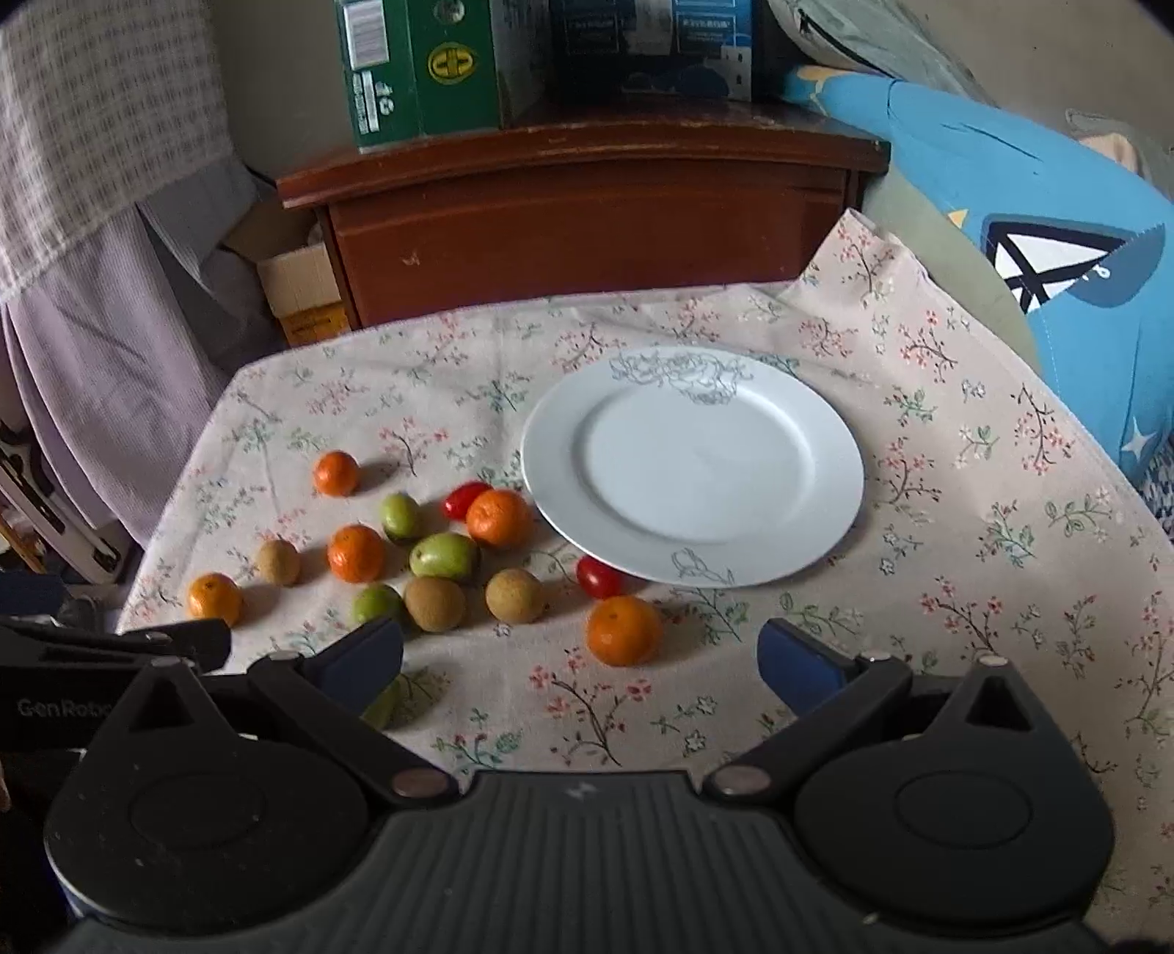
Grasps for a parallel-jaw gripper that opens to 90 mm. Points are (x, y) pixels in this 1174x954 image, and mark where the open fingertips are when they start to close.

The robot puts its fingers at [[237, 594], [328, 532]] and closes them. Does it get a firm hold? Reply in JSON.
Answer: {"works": false, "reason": "blocked"}

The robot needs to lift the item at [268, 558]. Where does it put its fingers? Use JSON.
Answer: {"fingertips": [[260, 586], [310, 552]]}

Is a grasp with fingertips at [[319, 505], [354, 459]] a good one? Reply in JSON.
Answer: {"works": true}

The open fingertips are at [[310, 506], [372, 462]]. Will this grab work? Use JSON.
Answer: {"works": true}

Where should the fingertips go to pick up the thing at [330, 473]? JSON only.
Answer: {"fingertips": [[309, 505], [371, 459]]}

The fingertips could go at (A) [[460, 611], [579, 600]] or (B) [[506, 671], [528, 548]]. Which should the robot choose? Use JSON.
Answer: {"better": "B", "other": "blocked"}

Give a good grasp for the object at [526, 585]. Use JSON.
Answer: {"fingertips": [[518, 563], [522, 652]]}

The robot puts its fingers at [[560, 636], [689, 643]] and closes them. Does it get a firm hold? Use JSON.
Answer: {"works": true}

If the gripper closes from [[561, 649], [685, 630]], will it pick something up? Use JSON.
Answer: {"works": true}

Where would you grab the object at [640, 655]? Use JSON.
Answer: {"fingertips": [[566, 640], [682, 639]]}

